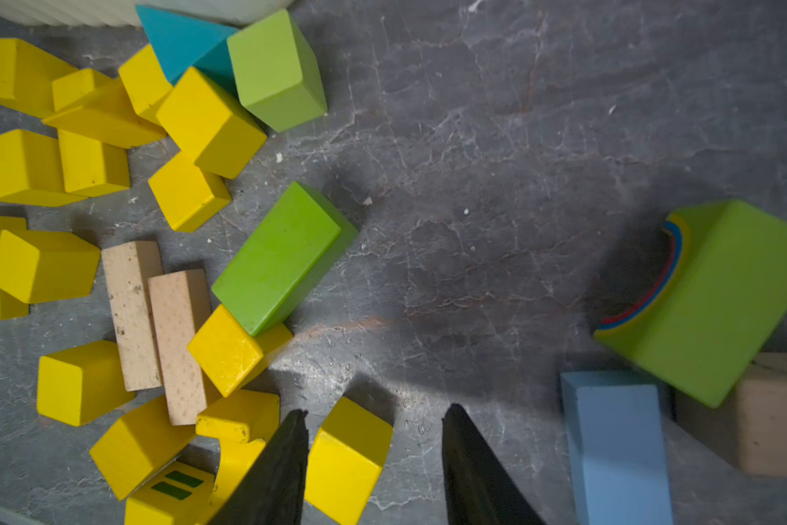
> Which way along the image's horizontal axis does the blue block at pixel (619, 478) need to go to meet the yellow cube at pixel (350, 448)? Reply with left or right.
left
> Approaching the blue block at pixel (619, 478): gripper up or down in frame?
down
